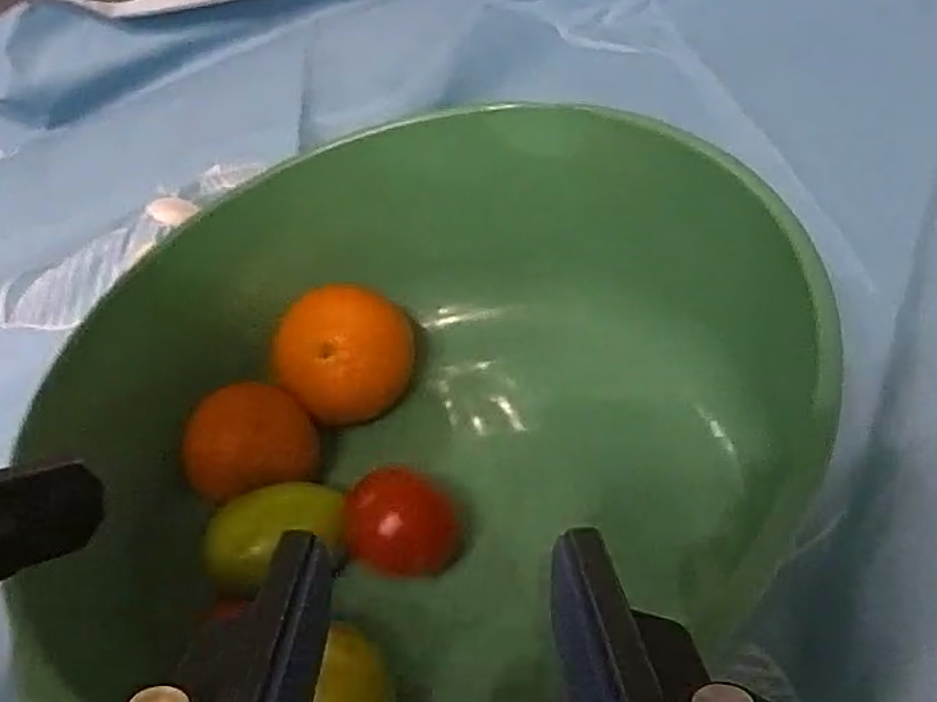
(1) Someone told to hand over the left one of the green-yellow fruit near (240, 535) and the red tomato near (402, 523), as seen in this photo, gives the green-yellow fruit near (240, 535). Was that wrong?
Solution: no
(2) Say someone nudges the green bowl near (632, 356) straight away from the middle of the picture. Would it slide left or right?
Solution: right
